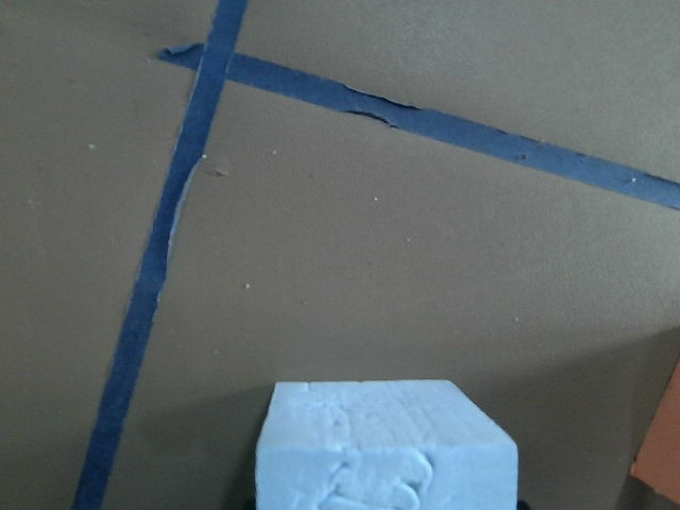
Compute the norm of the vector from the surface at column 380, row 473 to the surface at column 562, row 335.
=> 3.8 in
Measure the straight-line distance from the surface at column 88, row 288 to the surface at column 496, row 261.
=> 5.5 in
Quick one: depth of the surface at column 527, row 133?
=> 6.9 in
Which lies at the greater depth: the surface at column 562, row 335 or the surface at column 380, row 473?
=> the surface at column 562, row 335
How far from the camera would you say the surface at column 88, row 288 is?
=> 6.5 in
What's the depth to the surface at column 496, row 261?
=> 6.8 in
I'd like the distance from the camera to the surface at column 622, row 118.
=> 6.9 in
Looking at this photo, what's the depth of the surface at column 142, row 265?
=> 6.5 in
